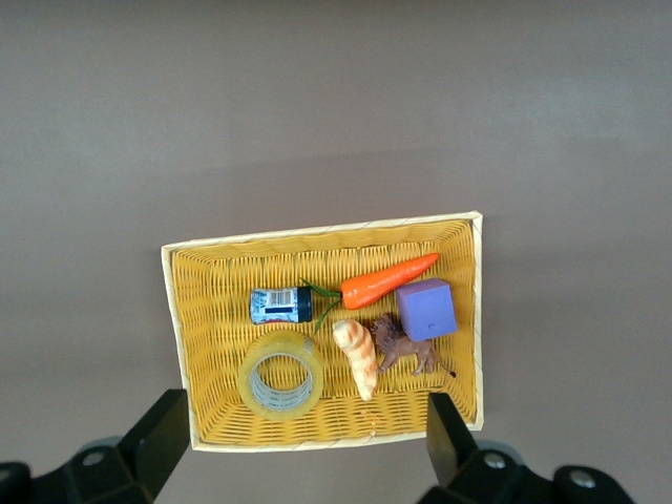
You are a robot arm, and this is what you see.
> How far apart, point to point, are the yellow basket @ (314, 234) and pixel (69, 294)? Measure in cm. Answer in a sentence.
Pixel (69, 294) lies at a distance from the yellow basket @ (314, 234) of about 36 cm.
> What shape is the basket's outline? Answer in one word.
Rectangular
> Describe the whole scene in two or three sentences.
A woven basket with a pale rim sits on a plain grey surface, holding a handful of small objects such as a toy carrot, a roll of tape and a brown animal figure. Two dark gripper fingers reach in from the bottom of the photo.
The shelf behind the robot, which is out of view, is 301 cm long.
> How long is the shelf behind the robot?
301 cm
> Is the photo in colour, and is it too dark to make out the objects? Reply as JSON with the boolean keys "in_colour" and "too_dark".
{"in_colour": true, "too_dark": false}
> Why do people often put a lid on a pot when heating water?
A lid keeps the heat in, so the water boils sooner.
